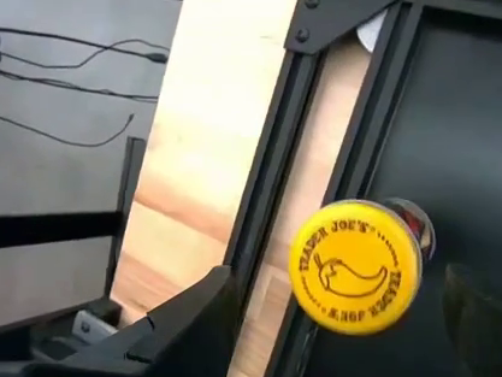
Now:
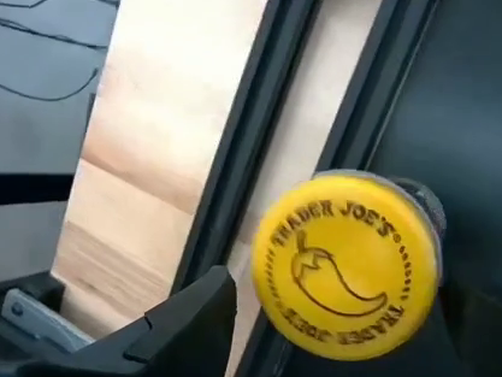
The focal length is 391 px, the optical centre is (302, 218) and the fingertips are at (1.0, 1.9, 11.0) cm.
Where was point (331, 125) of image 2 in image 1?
[334, 164]
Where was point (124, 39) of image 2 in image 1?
[169, 103]
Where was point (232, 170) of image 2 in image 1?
[257, 206]
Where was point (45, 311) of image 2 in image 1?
[106, 327]
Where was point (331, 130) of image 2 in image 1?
[334, 168]
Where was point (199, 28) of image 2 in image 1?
[227, 92]
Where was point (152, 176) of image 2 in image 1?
[193, 213]
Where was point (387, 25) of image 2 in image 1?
[373, 82]
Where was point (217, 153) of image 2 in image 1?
[244, 192]
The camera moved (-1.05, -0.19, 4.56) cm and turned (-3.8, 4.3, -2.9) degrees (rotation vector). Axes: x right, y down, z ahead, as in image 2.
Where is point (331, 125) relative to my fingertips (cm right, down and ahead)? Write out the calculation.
In image 1: (334, 164)
Lens distortion: small
With the camera's turn undone = (334, 164) rotated by (3.8, -4.3, 2.9) degrees = (308, 138)
Parallax in x = 308 - 331 = -23 px
Pixels from centre = 308 - 302 = 6 px
Depth = (focal length * move right - pixels from centre * move ahead) / parallax = (391 * (-1.05) - 6 * 4.56) / (-23) = (-410.55 - 27.36) / (-23) = -437.91 / (-23) = 19.0 cm
Right of the camera = (x - centre x) * depth / focal length = (331 - 302) * 19.0 / 391 = 1.4 cm
Down from the camera = (y - centre y) * depth / focal length = (125 - 218) * 19.0 / 391 = -4.5 cm
From the fingertips = (right, down, depth) - fingertips = (1.4, -4.5, 19.0) - (1.0, 1.9, 11.0) = (0.4, -6.4, 8.0) cm
Between the fingers? no
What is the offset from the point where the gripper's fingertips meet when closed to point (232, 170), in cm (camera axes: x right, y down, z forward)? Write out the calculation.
In image 1: (257, 206)
Lens distortion: small
With the camera's turn undone = (257, 206) rotated by (3.8, -4.3, 2.9) degrees = (228, 177)
Parallax in y = 177 - 170 = 7 px, too small to triangulate
Estimated depth ~ 22.1 cm
Right of the camera = (x - centre x) * depth / focal length = (232 - 302) * 22.1 / 391 = -4.0 cm
Down from the camera = (y - centre y) * depth / focal length = (170 - 218) * 22.1 / 391 = -2.7 cm
From the fingertips = (right, down, depth) - fingertips = (-4.0, -2.7, 22.1) - (1.0, 1.9, 11.0) = (-5.0, -4.6, 11.1) cm
Between the fingers? no
